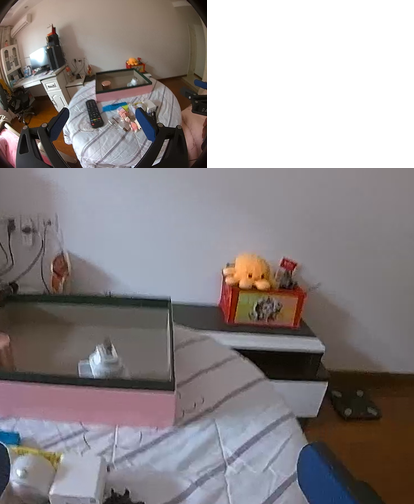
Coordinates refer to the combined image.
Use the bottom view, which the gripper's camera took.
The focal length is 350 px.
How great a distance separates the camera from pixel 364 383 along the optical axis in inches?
71.98

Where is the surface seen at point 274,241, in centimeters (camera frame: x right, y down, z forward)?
(30.3, -40.9, 145.7)

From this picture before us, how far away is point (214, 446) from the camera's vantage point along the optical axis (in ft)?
1.09

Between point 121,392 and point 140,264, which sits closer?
point 121,392

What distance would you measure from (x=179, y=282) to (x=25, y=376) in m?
1.21

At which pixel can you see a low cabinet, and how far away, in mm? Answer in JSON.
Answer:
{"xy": [270, 349], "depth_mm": 1246}

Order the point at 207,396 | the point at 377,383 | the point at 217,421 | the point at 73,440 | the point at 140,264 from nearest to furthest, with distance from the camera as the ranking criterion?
1. the point at 73,440
2. the point at 217,421
3. the point at 207,396
4. the point at 140,264
5. the point at 377,383

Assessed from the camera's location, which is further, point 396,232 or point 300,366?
point 396,232

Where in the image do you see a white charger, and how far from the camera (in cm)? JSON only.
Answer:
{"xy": [77, 484], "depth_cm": 23.1}

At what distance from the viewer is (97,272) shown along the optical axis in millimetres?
1412

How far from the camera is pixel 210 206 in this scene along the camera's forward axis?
1359 millimetres

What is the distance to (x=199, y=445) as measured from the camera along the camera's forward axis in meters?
0.33

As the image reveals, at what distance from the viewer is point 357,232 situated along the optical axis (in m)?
1.48

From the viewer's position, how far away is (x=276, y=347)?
49.46 inches

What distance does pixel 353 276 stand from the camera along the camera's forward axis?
1.57 meters

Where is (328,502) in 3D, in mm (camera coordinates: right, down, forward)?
(36, 46, 86)

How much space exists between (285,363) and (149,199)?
2.791ft

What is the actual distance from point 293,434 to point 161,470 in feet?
0.50

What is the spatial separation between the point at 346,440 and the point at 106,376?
136.1 cm
